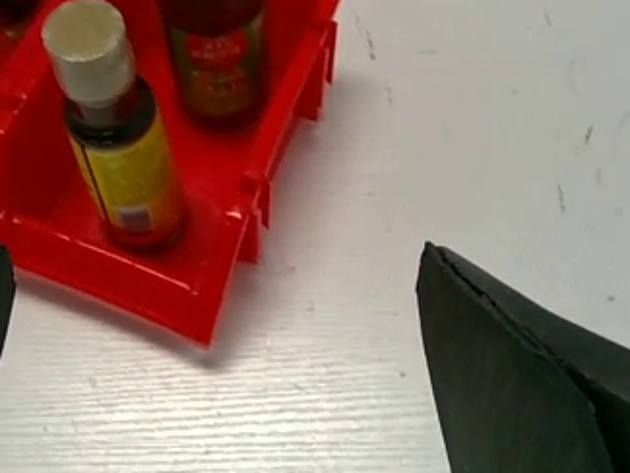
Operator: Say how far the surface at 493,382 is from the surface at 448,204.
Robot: Roughly 29.3 cm.
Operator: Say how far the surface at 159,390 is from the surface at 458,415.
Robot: Roughly 24.7 cm.
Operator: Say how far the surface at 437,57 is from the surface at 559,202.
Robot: Roughly 10.7 cm.
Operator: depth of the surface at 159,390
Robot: About 35.3 cm.
